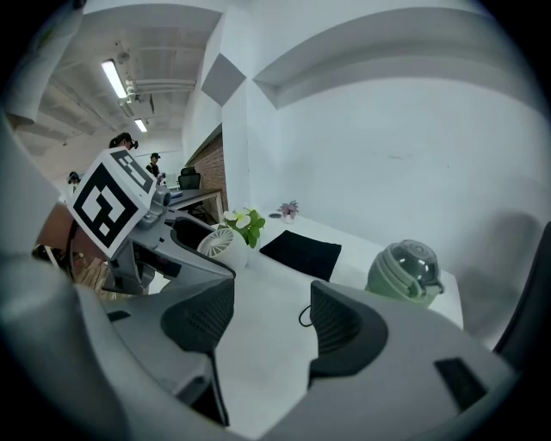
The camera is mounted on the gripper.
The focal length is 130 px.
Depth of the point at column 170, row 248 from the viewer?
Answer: 0.106 m
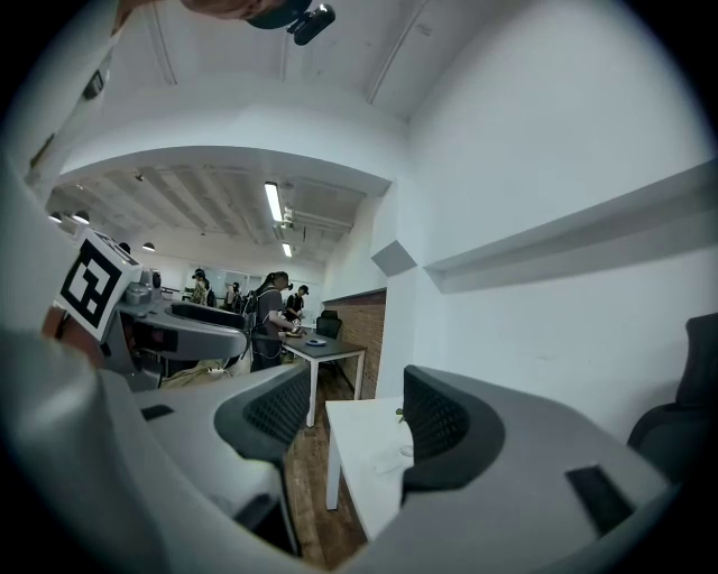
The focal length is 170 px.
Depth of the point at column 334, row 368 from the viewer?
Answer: 3.054 m
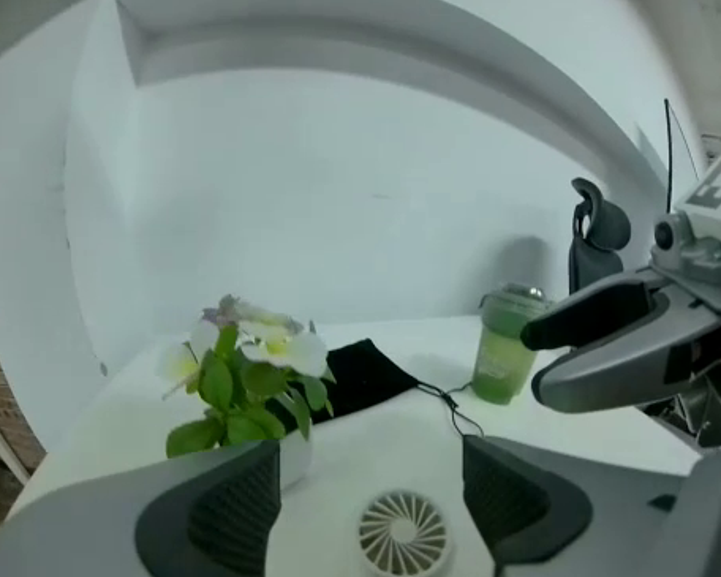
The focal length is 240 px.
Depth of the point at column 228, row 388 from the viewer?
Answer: 0.111 m
